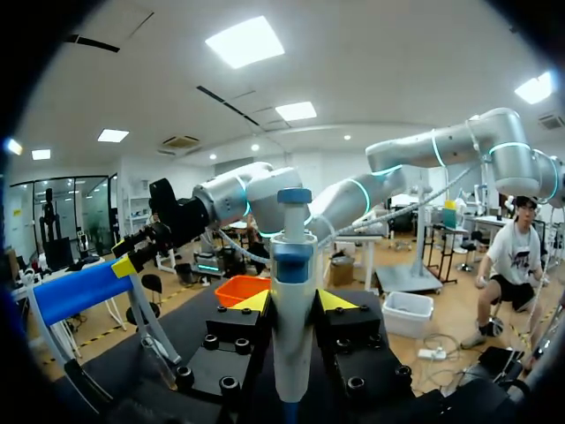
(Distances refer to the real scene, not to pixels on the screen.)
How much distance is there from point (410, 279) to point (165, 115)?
4216mm

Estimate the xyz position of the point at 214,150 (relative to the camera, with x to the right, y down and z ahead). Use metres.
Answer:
(-1.993, -1.809, 4.317)

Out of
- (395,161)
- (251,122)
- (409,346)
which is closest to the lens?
(395,161)

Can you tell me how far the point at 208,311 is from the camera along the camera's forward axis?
0.55m

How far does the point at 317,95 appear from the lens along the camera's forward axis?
231.5 centimetres

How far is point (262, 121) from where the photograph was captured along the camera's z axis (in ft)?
10.49

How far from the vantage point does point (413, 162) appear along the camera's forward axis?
15.98 inches

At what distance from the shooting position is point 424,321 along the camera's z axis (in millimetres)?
989

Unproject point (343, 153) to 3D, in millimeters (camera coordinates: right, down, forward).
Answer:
(1501, -1927, 4983)

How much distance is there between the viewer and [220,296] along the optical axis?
20.19 inches

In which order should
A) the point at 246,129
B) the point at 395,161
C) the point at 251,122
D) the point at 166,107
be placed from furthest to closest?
the point at 246,129
the point at 251,122
the point at 166,107
the point at 395,161

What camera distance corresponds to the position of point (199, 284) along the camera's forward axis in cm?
233.0

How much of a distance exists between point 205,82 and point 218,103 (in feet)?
2.04

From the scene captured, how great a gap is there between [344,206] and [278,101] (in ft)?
9.06

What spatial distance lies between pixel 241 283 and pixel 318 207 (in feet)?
1.47

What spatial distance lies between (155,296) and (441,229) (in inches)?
150.84

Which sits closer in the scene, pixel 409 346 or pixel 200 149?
pixel 409 346

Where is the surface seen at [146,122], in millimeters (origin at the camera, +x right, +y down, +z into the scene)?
(-2393, -1631, 2091)

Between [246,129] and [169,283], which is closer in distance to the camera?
[169,283]

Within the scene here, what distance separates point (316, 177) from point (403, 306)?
424.1cm

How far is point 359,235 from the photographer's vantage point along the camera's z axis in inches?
66.99

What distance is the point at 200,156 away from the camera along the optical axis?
475.6 cm

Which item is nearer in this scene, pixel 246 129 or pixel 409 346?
pixel 409 346
